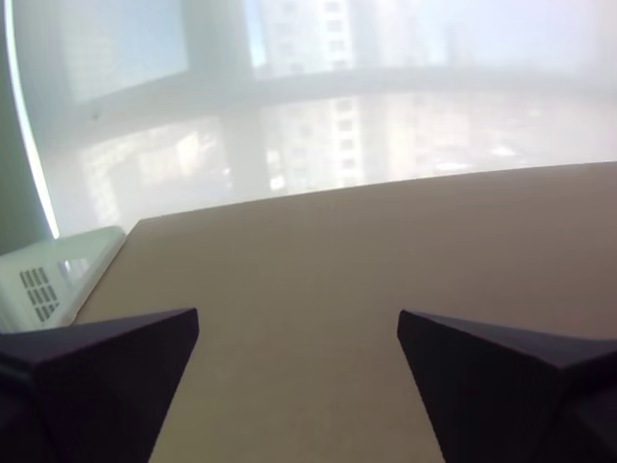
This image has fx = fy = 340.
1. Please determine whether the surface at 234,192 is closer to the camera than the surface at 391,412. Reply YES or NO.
NO
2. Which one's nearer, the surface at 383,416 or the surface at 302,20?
surface at 383,416
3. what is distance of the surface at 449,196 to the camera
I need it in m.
0.513
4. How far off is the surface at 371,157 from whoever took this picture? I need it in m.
0.741
